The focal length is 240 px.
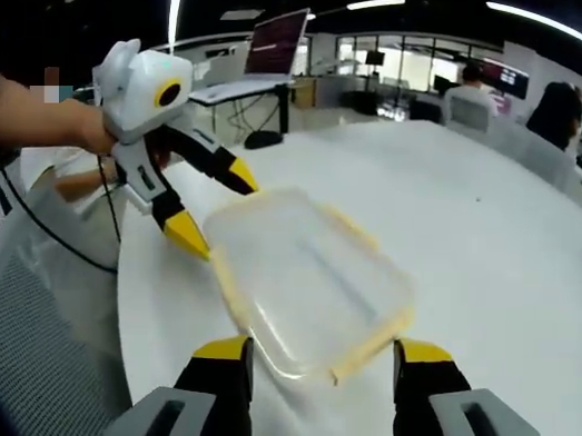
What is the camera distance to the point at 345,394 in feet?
0.45

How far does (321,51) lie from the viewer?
4.61m

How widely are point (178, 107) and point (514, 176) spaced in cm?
82.4

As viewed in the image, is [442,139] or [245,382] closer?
[245,382]

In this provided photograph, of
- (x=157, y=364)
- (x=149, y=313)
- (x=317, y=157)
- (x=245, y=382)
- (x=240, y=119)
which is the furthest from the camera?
(x=240, y=119)

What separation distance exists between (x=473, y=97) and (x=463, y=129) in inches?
13.47

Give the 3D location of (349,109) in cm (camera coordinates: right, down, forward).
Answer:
(117.1, -230.5, 447.7)

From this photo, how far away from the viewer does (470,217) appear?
30.3cm

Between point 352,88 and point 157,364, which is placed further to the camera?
point 352,88

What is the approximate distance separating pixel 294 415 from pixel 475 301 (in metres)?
0.21

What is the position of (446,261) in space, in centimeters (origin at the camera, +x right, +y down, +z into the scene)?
(18.6, 5.0, 23.5)

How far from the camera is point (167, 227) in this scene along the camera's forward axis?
0.17m

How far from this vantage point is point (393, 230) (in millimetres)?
287

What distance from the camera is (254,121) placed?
0.99 meters

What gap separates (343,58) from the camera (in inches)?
177.32

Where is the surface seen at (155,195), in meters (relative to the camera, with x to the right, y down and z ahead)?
(-0.111, -0.020, 0.169)

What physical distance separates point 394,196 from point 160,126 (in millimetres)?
341

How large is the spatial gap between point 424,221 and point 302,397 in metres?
0.28

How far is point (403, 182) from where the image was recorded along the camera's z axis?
0.39m

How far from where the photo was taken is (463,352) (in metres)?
0.14

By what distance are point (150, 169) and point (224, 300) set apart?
0.14 m

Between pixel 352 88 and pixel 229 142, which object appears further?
pixel 352 88

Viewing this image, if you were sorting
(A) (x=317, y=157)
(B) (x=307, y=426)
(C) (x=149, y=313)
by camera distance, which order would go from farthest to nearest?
(A) (x=317, y=157) > (C) (x=149, y=313) > (B) (x=307, y=426)
